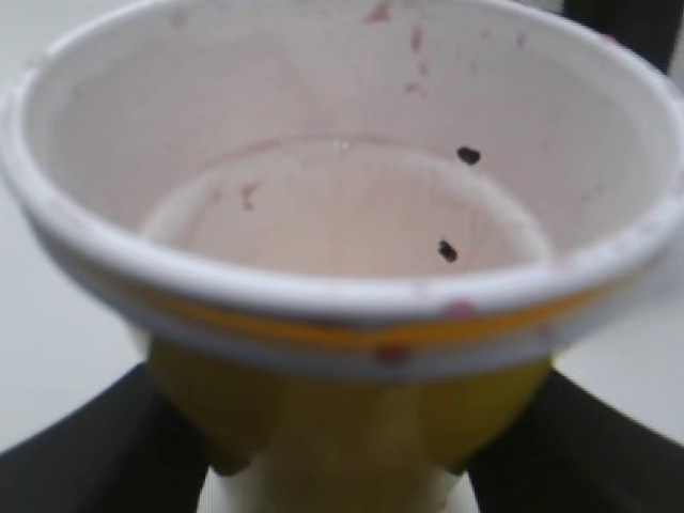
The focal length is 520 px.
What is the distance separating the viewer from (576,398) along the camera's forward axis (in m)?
0.081

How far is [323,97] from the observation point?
3.46 inches

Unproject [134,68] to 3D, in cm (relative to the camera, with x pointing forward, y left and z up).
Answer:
(6.8, 2.7, 2.2)

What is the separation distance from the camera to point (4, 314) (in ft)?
0.589

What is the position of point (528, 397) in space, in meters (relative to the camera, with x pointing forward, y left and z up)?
(0.080, -0.028, -0.024)

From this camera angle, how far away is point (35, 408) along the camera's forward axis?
0.150 meters

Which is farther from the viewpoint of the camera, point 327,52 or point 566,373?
point 566,373

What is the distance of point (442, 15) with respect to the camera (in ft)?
0.258

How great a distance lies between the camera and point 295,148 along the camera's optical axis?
0.091 meters

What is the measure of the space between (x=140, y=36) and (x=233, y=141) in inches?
0.87

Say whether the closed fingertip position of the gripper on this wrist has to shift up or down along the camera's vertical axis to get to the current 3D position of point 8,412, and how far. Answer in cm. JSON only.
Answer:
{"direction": "down", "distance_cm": 2.4}

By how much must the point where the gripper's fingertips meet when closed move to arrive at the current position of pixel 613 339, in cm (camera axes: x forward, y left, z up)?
(1.9, -7.3, -0.2)

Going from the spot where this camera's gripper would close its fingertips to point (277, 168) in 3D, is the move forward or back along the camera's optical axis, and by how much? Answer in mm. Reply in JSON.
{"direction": "back", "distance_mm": 29}

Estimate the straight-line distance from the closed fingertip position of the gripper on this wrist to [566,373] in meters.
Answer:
0.060

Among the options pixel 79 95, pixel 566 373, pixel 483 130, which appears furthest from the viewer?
pixel 566 373

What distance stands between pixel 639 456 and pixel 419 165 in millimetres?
53

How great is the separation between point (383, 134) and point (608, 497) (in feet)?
0.201

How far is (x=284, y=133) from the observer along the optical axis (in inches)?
3.52

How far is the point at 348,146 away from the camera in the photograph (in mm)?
93

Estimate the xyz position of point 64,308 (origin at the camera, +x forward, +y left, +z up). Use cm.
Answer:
(18.1, 9.6, -2.4)

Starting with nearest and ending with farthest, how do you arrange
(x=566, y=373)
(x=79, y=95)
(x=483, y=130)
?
(x=79, y=95) → (x=483, y=130) → (x=566, y=373)

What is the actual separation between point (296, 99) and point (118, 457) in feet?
0.191

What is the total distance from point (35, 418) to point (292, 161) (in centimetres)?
11.3

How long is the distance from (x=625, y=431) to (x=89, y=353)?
0.150 meters

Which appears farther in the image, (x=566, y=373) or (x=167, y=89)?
(x=566, y=373)

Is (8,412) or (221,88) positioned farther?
(8,412)

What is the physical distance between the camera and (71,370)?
6.29 inches
